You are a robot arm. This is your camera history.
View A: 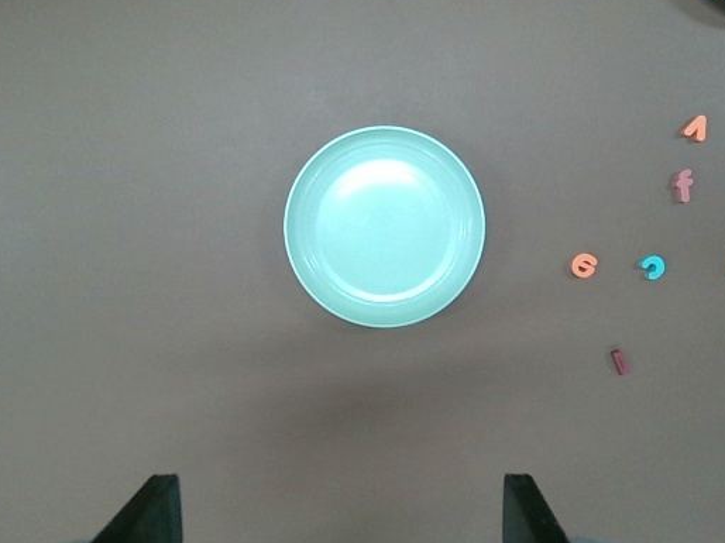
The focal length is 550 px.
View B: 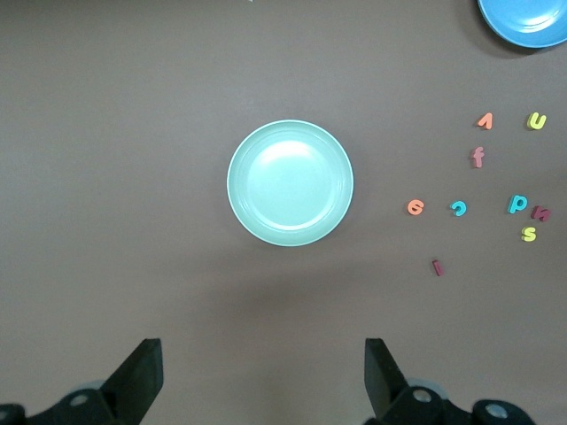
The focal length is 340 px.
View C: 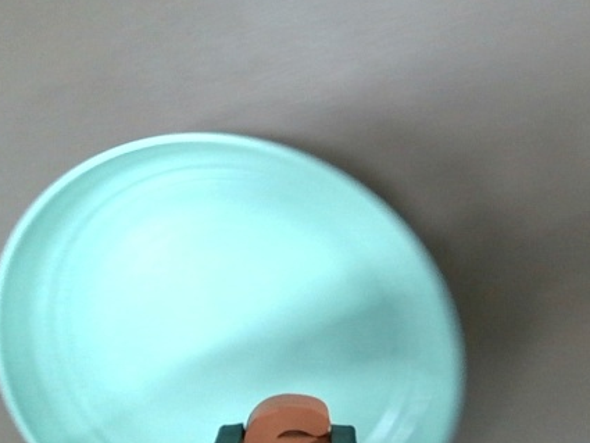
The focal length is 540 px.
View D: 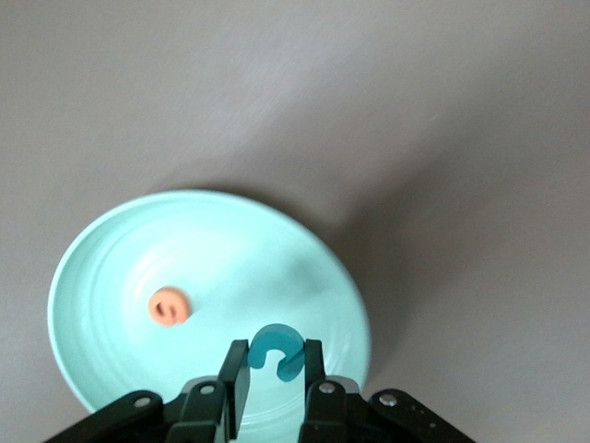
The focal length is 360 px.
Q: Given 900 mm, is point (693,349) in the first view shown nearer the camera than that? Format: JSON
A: {"answer": true}
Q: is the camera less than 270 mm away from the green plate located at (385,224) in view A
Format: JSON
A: {"answer": false}
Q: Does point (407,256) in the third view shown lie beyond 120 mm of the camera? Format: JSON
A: {"answer": true}
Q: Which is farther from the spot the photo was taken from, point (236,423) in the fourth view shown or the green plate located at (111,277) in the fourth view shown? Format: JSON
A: {"answer": "green plate located at (111,277) in the fourth view shown"}
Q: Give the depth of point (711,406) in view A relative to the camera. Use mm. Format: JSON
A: {"answer_mm": 585}
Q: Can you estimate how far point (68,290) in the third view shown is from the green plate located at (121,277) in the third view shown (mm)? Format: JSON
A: {"answer_mm": 25}
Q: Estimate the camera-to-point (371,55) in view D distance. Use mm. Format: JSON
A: {"answer_mm": 190}
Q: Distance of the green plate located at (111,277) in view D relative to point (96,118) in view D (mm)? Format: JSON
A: {"answer_mm": 98}
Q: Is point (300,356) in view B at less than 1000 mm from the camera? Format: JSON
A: {"answer": true}
